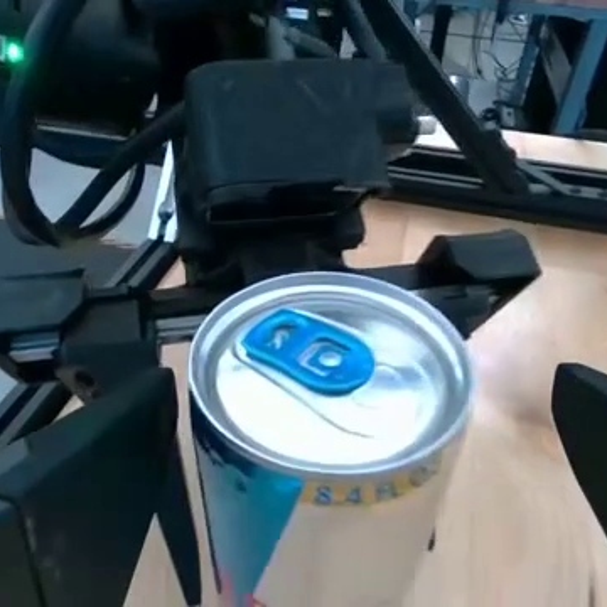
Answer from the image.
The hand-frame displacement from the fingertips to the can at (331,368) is 0.6 cm left, 0.7 cm up and 0.1 cm back.
